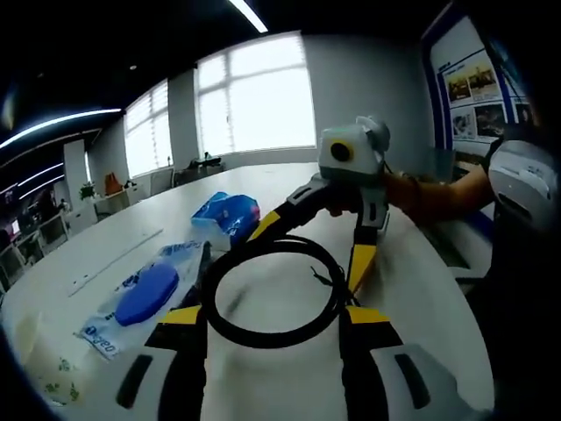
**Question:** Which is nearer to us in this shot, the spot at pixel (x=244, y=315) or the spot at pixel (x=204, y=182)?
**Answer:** The spot at pixel (x=244, y=315) is closest.

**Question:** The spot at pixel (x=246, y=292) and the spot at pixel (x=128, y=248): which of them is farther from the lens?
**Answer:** The spot at pixel (x=128, y=248), by depth.

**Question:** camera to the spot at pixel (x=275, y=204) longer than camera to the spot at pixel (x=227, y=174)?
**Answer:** no

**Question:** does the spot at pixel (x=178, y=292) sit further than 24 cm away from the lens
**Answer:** no

